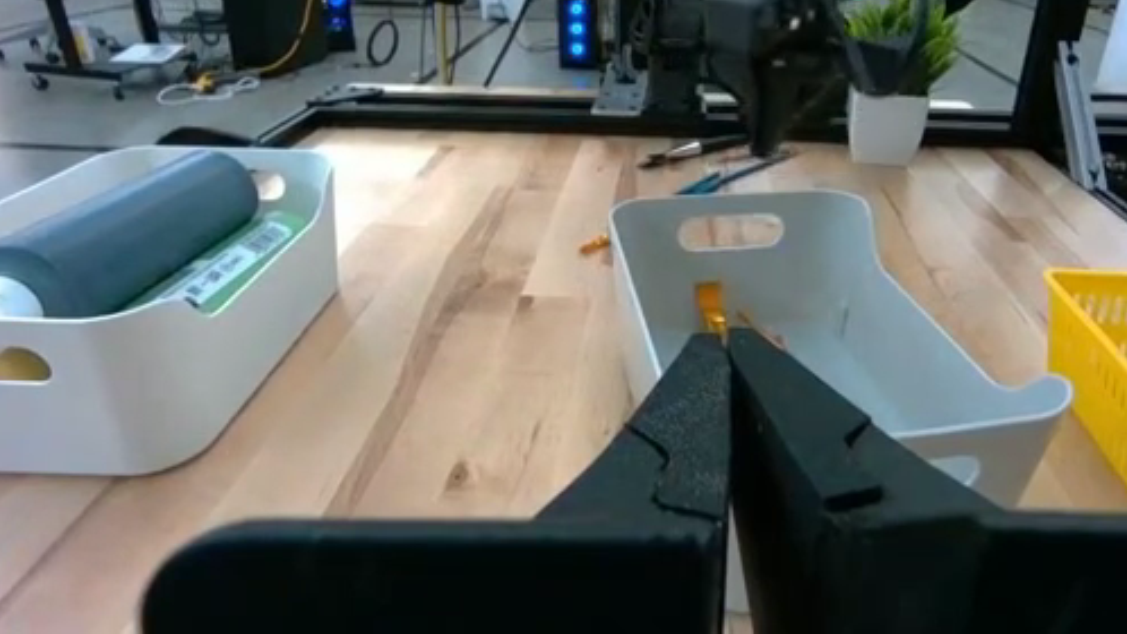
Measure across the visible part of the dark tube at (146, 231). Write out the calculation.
Physical size ≈ 12.6 cm
Endpoints: (28, 289), (253, 181)
Size in the image = √((253 - 28)² + (289 - 181)²) = 250 px
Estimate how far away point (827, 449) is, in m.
0.07
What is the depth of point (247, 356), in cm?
34.9
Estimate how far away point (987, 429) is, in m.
0.24
